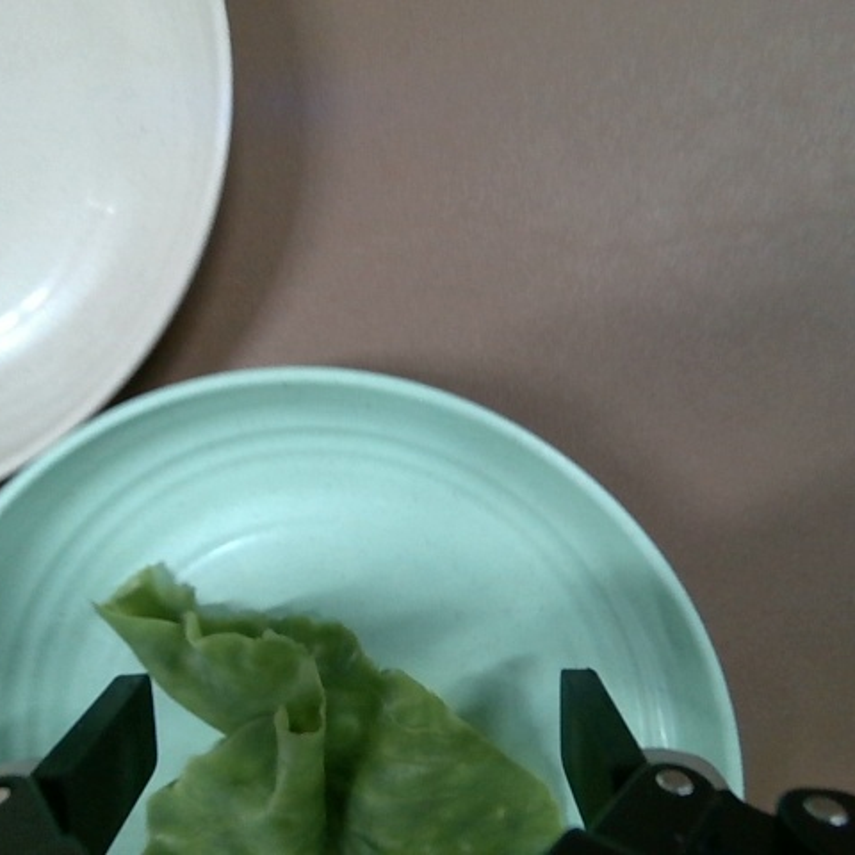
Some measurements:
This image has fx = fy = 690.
[INFO] nearest to tool tip (the lettuce seen at (339, 757) vs the cream plate seen at (31, 150)): The lettuce.
[INFO] distance camera to the mint green plate seen at (374, 503): 167 millimetres.
[INFO] TCP correction for the mint green plate seen at (374, 503): Right by 4 millimetres, up by 42 millimetres.
